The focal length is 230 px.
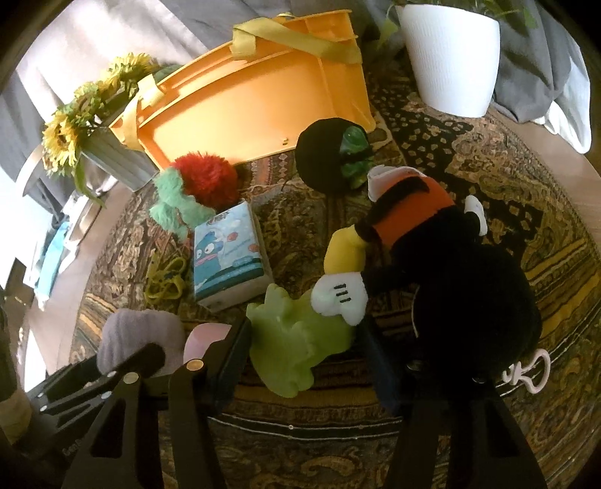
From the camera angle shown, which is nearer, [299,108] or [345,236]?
[345,236]

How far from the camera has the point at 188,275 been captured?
19.1 cm

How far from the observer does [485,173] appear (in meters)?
0.15

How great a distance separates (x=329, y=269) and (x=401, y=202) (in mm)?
59

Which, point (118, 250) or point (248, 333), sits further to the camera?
point (118, 250)

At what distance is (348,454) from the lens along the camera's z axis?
9.0 centimetres

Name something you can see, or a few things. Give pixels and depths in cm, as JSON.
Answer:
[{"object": "orange vest", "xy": [413, 210], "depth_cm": 8.9}, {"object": "soft green toy", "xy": [297, 339], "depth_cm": 9.7}]

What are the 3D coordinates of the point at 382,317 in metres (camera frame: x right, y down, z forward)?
(0.045, 0.034, 0.126)

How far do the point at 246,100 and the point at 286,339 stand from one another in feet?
0.71

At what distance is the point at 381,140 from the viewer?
0.698 feet

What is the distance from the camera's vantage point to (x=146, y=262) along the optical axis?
222 mm

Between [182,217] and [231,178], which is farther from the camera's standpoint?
[231,178]

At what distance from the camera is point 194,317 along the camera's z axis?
6.47 inches

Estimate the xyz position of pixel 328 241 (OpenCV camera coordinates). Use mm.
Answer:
(17, -12, 165)

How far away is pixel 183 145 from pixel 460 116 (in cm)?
35.4

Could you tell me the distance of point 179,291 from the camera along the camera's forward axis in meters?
0.17

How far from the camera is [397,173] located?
99 millimetres

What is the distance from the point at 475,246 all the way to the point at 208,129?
0.26 m
